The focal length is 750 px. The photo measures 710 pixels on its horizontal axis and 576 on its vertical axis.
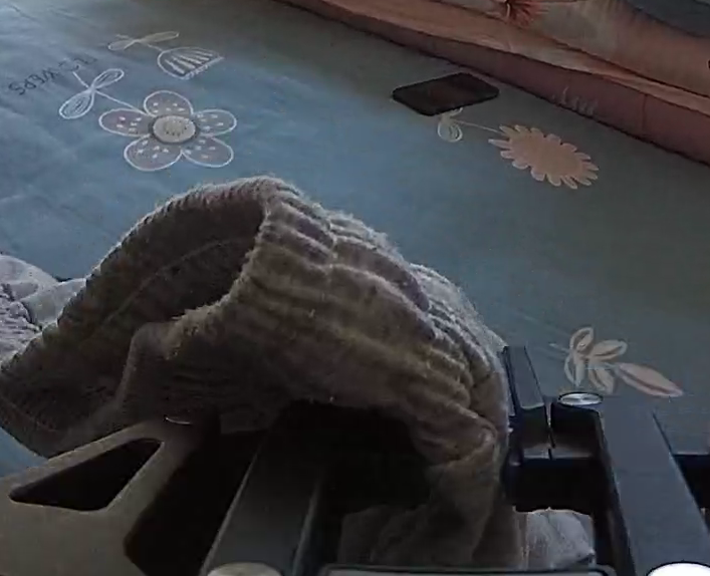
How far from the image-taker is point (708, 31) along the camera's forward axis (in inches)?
36.93

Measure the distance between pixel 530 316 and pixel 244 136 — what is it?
39.2 centimetres

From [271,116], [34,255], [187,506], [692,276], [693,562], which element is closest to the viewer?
[693,562]

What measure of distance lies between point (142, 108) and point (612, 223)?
0.578 metres

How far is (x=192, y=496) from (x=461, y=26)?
1.130 metres

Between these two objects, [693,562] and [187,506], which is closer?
[693,562]

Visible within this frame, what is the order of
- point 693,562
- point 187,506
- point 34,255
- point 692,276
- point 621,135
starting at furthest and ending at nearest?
point 621,135 > point 692,276 > point 34,255 > point 187,506 > point 693,562

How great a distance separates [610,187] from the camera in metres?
0.913

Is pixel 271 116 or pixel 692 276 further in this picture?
pixel 271 116

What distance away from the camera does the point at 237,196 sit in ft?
0.330

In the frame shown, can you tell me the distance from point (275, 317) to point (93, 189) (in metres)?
0.682

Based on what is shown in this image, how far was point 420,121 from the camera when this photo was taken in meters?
0.959

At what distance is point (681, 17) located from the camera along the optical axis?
0.931m

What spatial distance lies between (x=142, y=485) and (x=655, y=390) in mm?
617

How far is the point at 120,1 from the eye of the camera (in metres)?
1.126

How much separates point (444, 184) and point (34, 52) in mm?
592

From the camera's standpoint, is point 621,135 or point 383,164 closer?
point 383,164

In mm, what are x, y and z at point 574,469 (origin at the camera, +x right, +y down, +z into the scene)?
(28, 24, 94)

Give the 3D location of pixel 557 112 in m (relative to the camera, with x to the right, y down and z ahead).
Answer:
(0.302, -0.261, 1.069)

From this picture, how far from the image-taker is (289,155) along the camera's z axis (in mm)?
835

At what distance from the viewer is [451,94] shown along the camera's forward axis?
1040 mm

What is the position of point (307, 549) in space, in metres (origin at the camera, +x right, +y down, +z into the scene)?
(-0.005, 0.025, 0.068)

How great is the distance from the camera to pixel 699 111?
3.284ft
